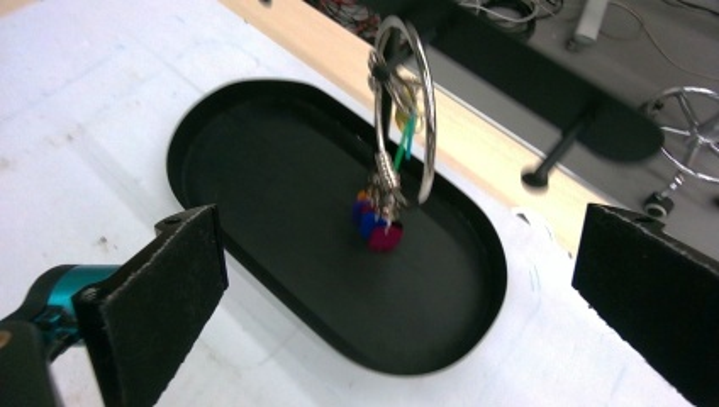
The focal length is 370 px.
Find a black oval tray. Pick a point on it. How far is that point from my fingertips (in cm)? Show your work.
Where the fingertips would meet: at (388, 224), depth ≈ 11.2 cm
Black oval tray: at (270, 153), depth ≈ 33.2 cm
Ahead = object depth - fingertip depth = 33.2 - 11.2 = 22.0 cm
Right of the fingertips ≈ -8.9 cm
Down from the fingertips ≈ -5.1 cm
Distance = √(ahead² + right² + down²) = √(22.0² + (-8.9)² + (-5.1)²) = 24.3 cm
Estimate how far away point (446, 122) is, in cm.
37.7
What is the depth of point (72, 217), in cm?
30.2
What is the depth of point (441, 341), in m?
0.271
